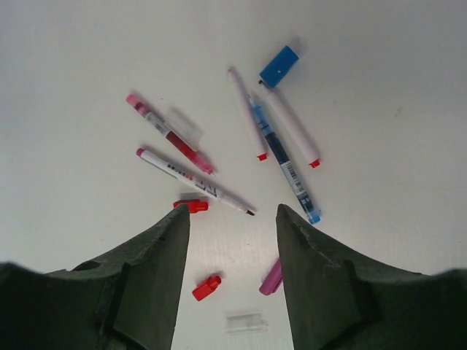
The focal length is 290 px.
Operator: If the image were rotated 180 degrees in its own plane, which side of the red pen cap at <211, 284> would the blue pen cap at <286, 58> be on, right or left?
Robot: Left.
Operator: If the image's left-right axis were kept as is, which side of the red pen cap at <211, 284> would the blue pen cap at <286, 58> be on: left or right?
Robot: Right.
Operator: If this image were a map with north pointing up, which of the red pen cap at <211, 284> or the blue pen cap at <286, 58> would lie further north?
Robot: The blue pen cap.
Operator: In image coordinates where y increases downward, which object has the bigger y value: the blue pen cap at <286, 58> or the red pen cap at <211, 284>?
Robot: The red pen cap.
